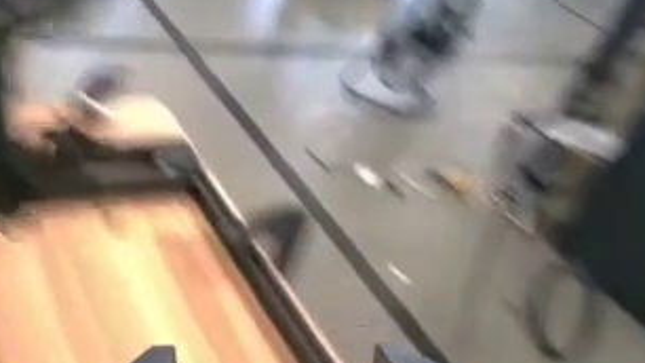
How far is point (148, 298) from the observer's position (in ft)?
1.885

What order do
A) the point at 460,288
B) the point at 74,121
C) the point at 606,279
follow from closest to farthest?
the point at 74,121 → the point at 460,288 → the point at 606,279

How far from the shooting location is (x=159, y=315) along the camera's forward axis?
56.5 cm

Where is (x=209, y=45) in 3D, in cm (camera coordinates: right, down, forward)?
(-52.2, -61.6, 316.5)

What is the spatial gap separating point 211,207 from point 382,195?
1.884 m

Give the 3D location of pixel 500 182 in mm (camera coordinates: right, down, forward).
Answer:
(702, 14, 2915)

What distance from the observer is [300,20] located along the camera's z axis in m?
3.799

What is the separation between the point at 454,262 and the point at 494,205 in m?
0.494

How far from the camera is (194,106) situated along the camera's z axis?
266.2 centimetres

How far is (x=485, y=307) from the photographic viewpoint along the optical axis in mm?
2189

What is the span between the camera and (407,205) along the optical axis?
2.539 meters

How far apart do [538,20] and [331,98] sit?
2.326 metres

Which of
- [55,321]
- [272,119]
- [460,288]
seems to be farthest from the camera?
[272,119]

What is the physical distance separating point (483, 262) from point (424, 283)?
30.9 cm

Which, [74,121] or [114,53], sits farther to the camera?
[114,53]

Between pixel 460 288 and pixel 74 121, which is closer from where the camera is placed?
pixel 74 121

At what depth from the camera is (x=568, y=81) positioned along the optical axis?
4.089 m

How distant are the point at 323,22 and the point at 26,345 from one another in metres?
3.531

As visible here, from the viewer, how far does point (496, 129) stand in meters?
3.333

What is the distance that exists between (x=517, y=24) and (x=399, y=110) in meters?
1.844

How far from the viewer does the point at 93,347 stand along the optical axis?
1.682ft

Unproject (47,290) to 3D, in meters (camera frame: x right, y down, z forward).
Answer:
(-0.230, 0.090, 0.543)

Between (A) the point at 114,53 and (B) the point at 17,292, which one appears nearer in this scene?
(B) the point at 17,292
